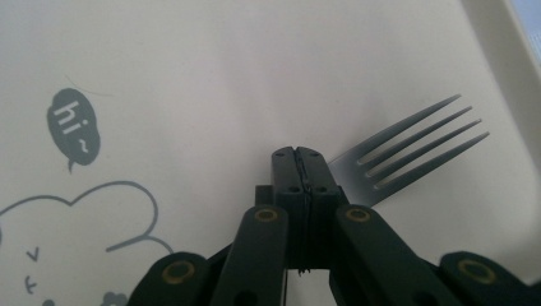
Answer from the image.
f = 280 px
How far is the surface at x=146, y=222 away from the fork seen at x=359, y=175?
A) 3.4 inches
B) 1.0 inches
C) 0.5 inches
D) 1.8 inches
A
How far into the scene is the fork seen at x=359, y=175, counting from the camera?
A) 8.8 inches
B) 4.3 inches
B
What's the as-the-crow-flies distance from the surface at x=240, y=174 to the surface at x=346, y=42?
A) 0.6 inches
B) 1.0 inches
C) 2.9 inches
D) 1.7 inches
C
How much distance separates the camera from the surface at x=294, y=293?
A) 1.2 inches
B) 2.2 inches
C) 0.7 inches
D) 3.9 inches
D
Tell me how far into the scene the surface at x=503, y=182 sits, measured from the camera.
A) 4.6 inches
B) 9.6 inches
A
